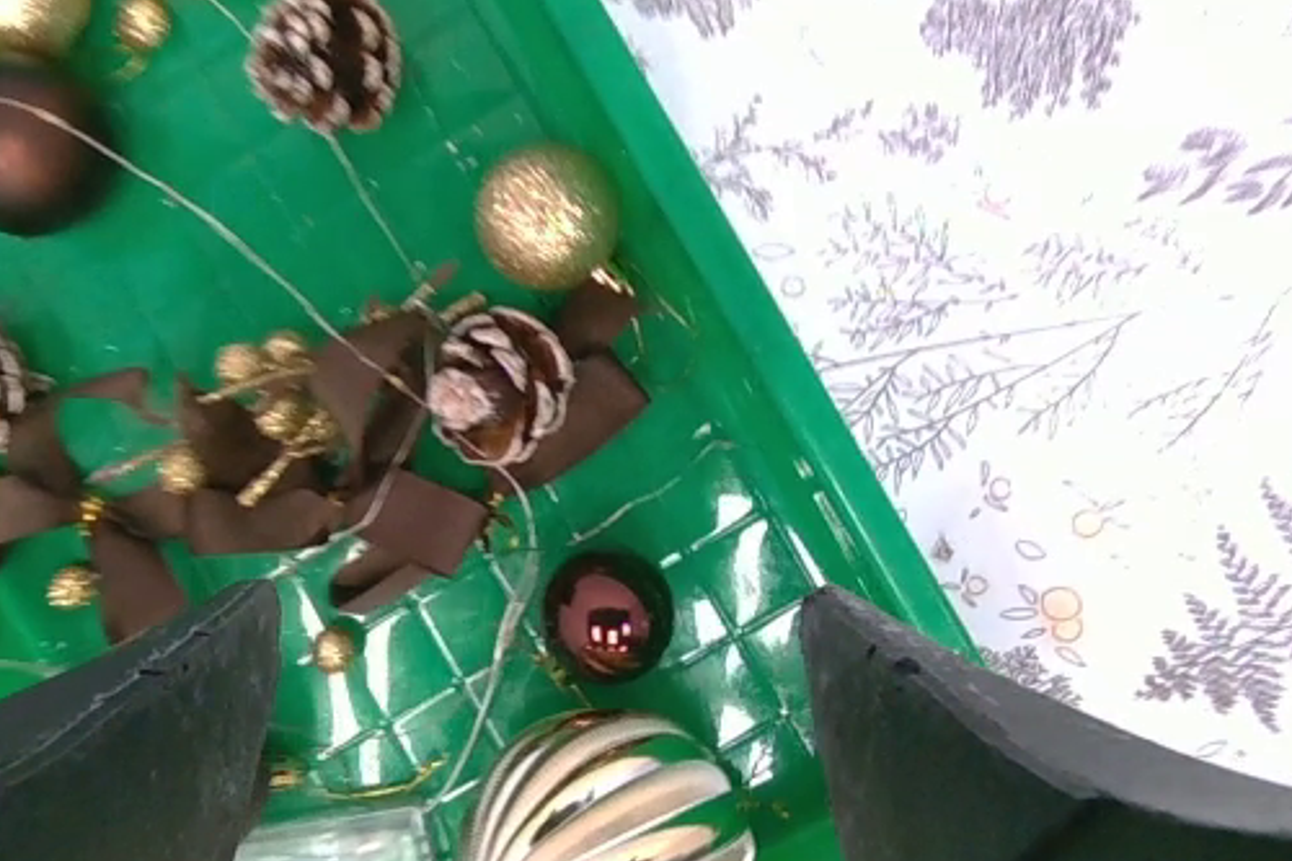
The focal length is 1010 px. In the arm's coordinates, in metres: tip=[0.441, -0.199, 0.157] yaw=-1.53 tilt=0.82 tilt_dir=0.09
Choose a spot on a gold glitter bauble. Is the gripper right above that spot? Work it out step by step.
Gold glitter bauble: at (549, 208)
Going straight down, the gripper lands at: (568, 512)
Error right in the image ≈ -0.005 m
Error up in the image ≈ 0.080 m
Image right, in the arm's axes = (cos(yaw), sin(yaw)) = (cos(-1.53), sin(-1.53)) = (0.041, -0.999)
Image up, in the arm's axes = (-sin(yaw), cos(yaw)) = (0.999, 0.041)
Move = error right × image right + error up × image up = -0.005 × (0.041, -0.999) + 0.080 × (0.999, 0.041) = (0.080, 0.008) m
Goal = tip + move = (0.441, -0.199) + (0.080, 0.008) = (0.521, -0.191) m
Distance to move = √(0.080² + 0.008²) = 0.080 m
Lined up (within 0.02 m)? 0.080 ≥ 0.02, so no
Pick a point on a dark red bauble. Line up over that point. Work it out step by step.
Dark red bauble: at (19, 174)
Going straight down, the gripper lands at: (568, 512)
Error right in the image ≈ -0.141 m
Error up in the image ≈ 0.090 m
Image right, in the arm's axes = (cos(yaw), sin(yaw)) = (cos(-1.53), sin(-1.53)) = (0.041, -0.999)
Image up, in the arm's axes = (-sin(yaw), cos(yaw)) = (0.999, 0.041)
Move = error right × image right + error up × image up = -0.141 × (0.041, -0.999) + 0.090 × (0.999, 0.041) = (0.084, 0.145) m
Goal = tip + move = (0.441, -0.199) + (0.084, 0.145) = (0.525, -0.054) m
Distance to move = √(0.084² + 0.145²) = 0.168 m
Lined up before the move (within 0.02 m)? 0.168 ≥ 0.02, so no
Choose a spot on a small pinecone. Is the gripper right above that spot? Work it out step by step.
Small pinecone: at (324, 60)
Going straight down, the gripper lands at: (568, 512)
Error right in the image ≈ -0.062 m
Error up in the image ≈ 0.118 m
Image right, in the arm's axes = (cos(yaw), sin(yaw)) = (cos(-1.53), sin(-1.53)) = (0.041, -0.999)
Image up, in the arm's axes = (-sin(yaw), cos(yaw)) = (0.999, 0.041)
Move = error right × image right + error up × image up = -0.062 × (0.041, -0.999) + 0.118 × (0.999, 0.041) = (0.115, 0.067) m
Goal = tip + move = (0.441, -0.199) + (0.115, 0.067) = (0.556, -0.132) m
Distance to move = √(0.115² + 0.067²) = 0.133 m
Lined up (within 0.02 m)? 0.133 ≥ 0.02, so no
